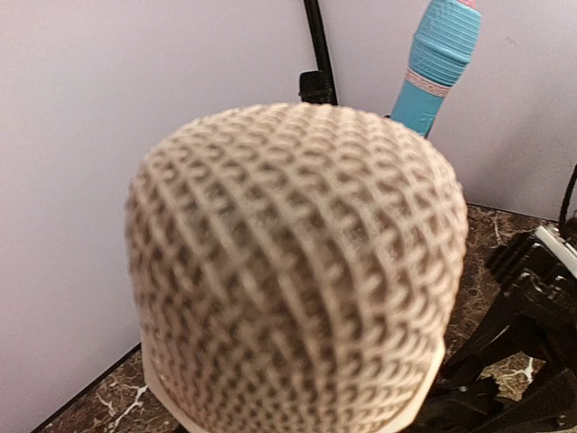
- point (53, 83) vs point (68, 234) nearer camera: point (53, 83)
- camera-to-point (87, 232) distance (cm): 44
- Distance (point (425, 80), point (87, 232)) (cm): 50
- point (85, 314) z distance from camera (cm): 45
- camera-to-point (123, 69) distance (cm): 43
